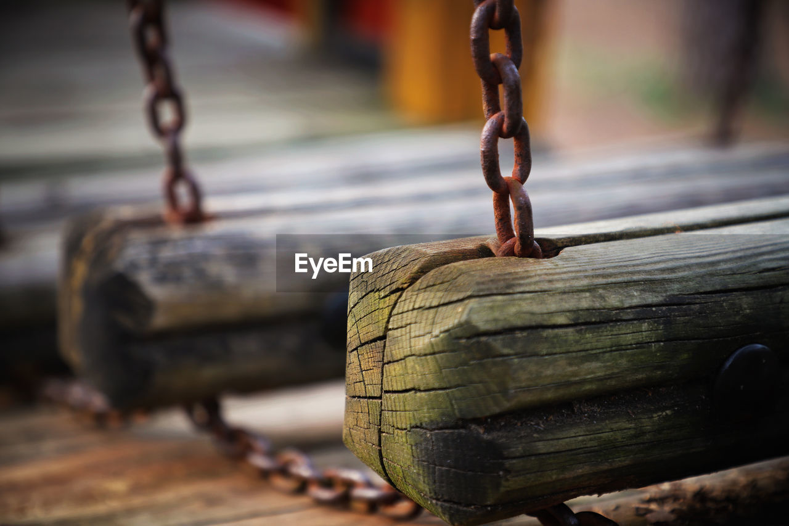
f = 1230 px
The real-world width of the metal anchor bolt in wood at (747,382) is close to 3.8 centimeters.
Along the camera's viewing axis, the metal anchor bolt in wood at (747,382) is 57.6 centimeters out.
